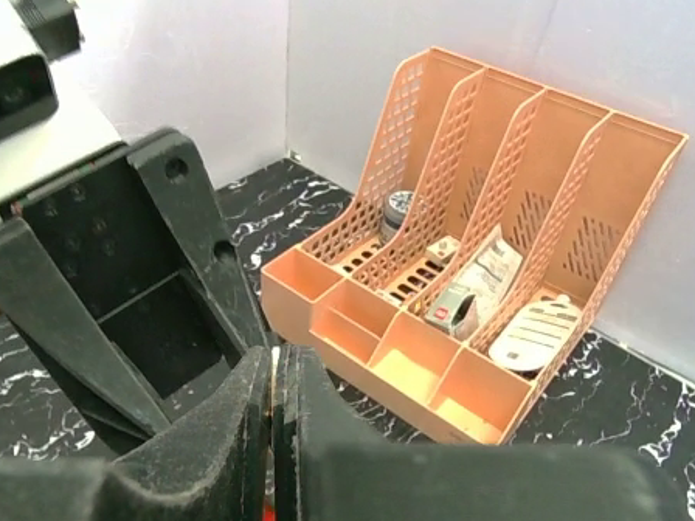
[INFO] the surface at (363, 351) distance from lens: 711 millimeters.
[INFO] the surface at (363, 6) depth: 885 millimeters.
[INFO] front-most of the surface at (373, 222), the surface at (79, 93): The surface at (79, 93).
[INFO] the surface at (669, 31) range from camera: 660 millimeters.
